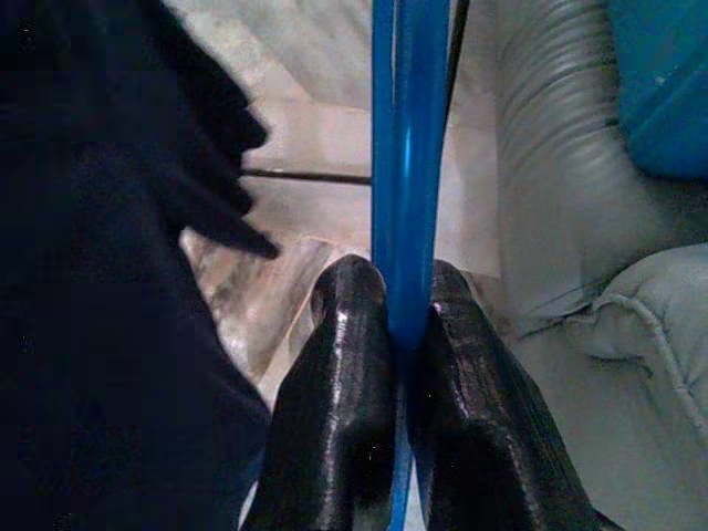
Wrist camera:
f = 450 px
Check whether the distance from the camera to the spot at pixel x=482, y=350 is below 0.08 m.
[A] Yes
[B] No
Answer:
A
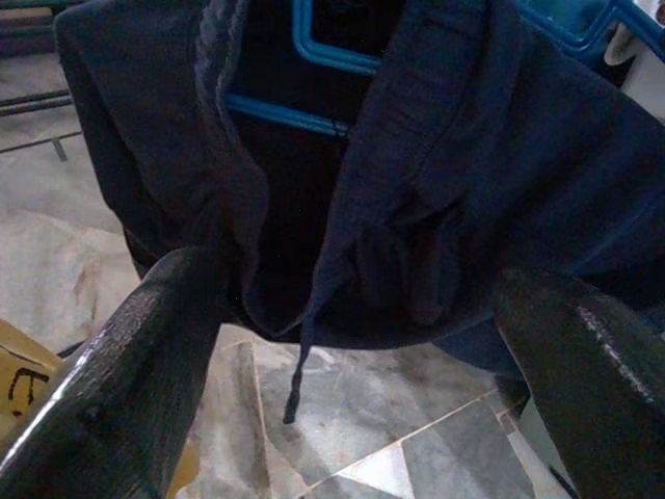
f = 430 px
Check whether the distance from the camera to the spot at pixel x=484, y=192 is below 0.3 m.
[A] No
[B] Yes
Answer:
B
